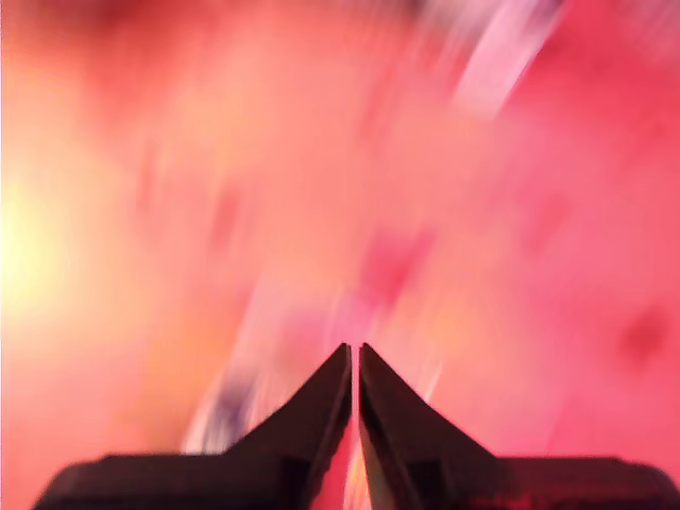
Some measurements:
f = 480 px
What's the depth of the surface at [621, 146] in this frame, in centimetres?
40.1 centimetres from the camera.
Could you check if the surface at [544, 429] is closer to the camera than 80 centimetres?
Yes
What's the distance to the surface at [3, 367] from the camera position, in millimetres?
About 330 millimetres.
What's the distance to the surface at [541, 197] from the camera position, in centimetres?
Somewhere near 38.6 centimetres.
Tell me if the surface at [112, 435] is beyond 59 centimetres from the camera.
No
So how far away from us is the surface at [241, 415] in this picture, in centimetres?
About 32.1 centimetres from the camera.
